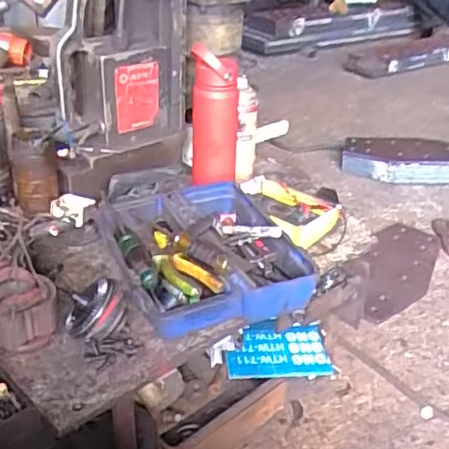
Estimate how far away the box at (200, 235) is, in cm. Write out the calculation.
Opposite edges: (130, 290), (310, 257)
Real size ≈ 26.0 cm
Size in the image = √((310 - 130)² + (290 - 257)²) = 183 px
Focal length ≈ 610 px
Distance = focal length · real size / size in the image = 610 · 26.0 / 183 = 86.7 cm
